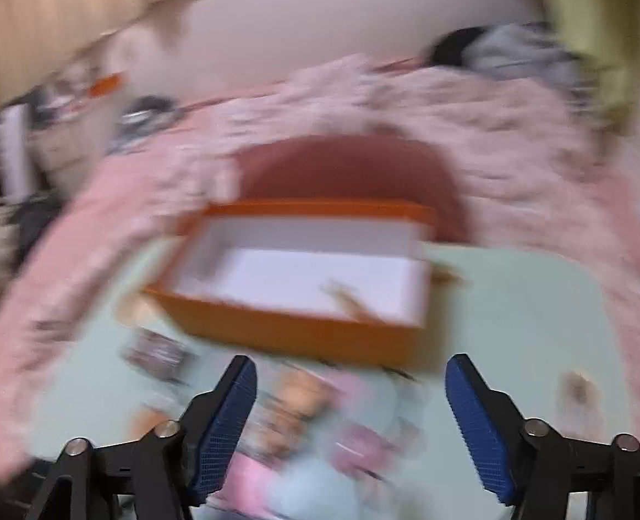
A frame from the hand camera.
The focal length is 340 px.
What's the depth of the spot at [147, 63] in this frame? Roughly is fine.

1.25 m

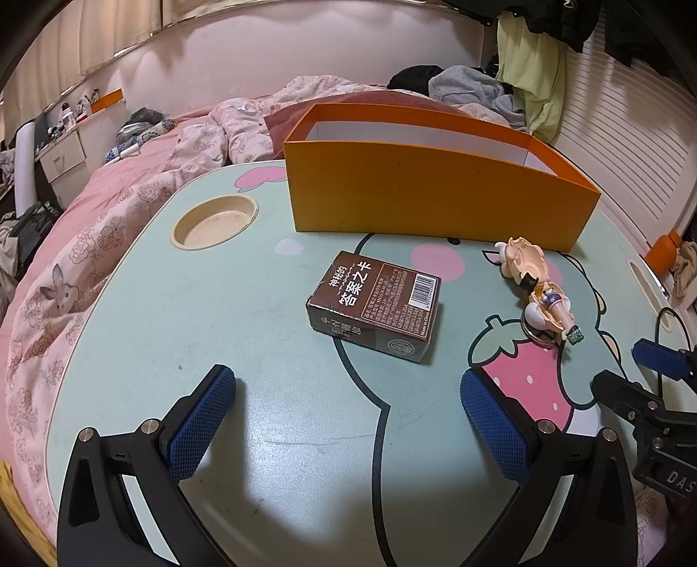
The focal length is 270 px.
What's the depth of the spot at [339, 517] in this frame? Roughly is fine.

0.08 m

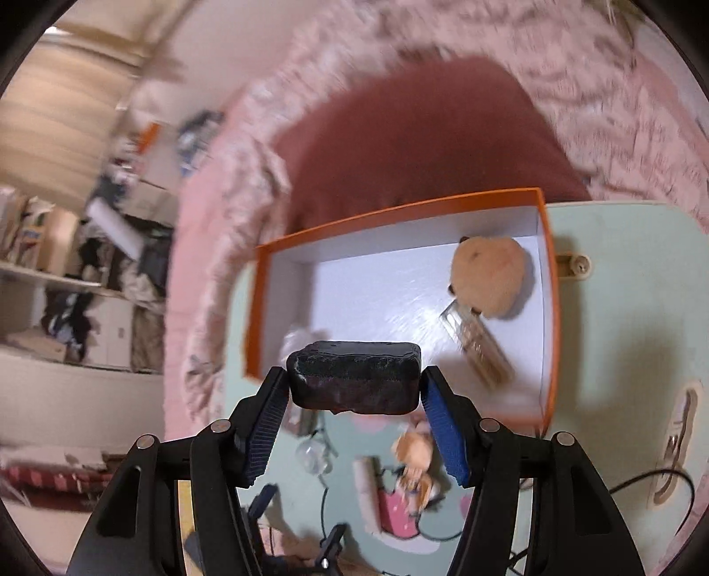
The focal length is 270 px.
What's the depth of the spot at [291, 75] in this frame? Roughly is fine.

0.59 m

